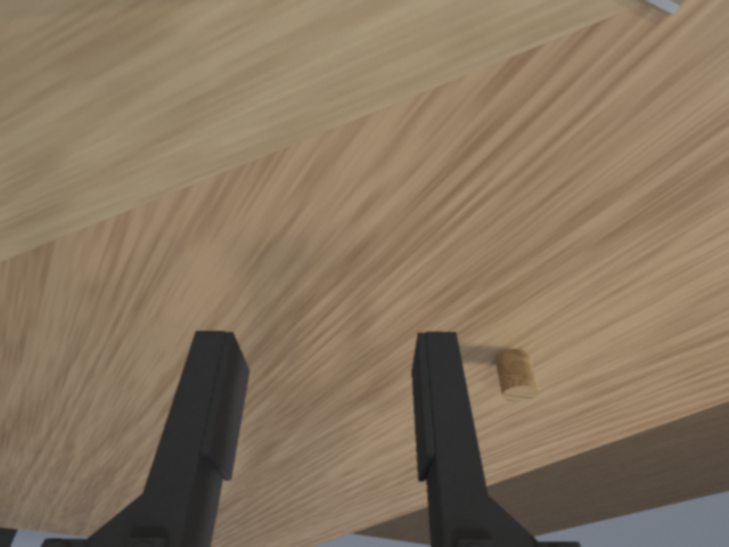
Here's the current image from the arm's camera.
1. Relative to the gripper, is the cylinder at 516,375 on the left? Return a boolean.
False
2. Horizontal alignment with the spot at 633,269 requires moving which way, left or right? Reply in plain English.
Right, no doubt.
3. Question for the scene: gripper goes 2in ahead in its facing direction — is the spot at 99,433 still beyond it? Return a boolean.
True
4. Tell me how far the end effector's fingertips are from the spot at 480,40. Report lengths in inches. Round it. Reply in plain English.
About 4in from the spot at 480,40.
